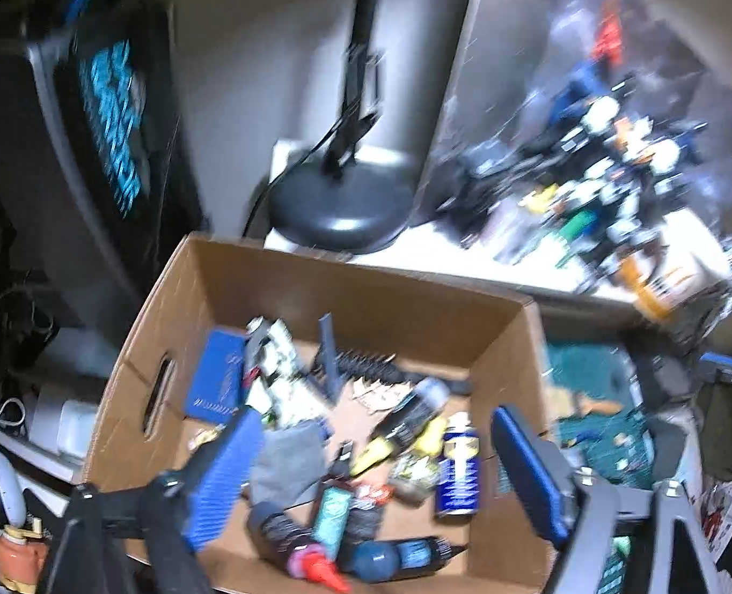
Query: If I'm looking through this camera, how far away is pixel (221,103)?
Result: Pixel (221,103) sits about 30.8 cm away.
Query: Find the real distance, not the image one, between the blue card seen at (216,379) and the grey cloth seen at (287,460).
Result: It comes to 13.8 cm.
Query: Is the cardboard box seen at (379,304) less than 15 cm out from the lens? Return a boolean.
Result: False
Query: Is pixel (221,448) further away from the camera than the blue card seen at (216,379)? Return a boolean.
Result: False
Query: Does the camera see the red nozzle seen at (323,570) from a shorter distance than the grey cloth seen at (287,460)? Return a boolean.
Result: True
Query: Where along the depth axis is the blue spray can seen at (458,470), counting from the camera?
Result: 29.5 cm, roughly.
